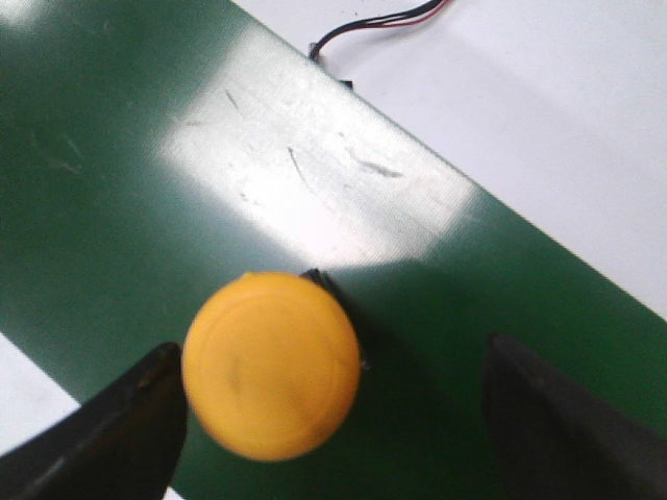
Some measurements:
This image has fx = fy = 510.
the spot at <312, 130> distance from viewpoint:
19 cm.
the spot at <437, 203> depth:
18 cm.
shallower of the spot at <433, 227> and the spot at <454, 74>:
The spot at <433, 227>.
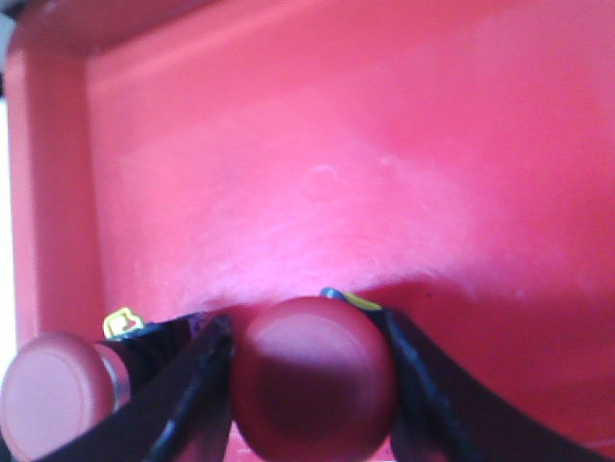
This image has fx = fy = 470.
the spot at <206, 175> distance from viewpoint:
21 cm.
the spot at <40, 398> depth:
13 cm.
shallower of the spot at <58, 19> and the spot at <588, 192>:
The spot at <588, 192>.
